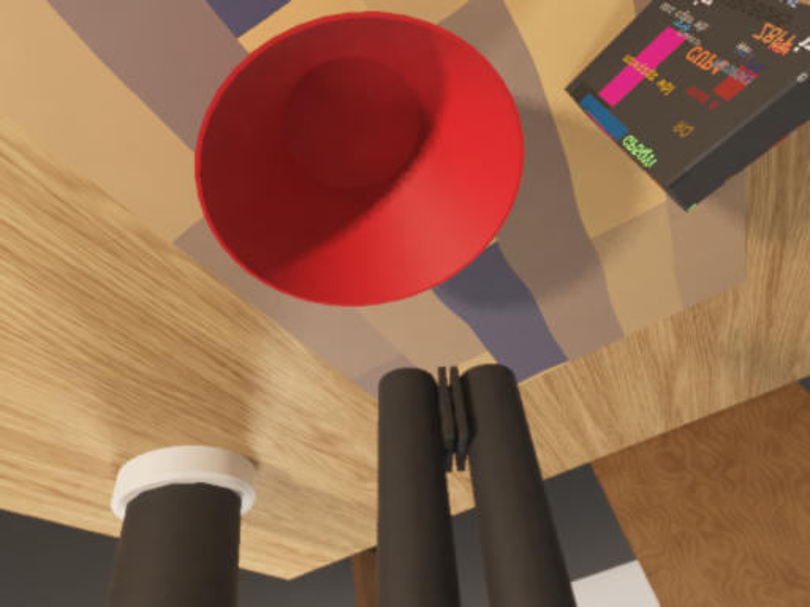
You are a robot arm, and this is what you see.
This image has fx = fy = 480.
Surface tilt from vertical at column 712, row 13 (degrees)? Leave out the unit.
0
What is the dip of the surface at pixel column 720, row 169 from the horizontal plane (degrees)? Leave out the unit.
0
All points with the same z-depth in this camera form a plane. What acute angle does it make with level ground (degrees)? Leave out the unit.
47
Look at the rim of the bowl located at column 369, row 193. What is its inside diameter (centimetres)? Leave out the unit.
9.5
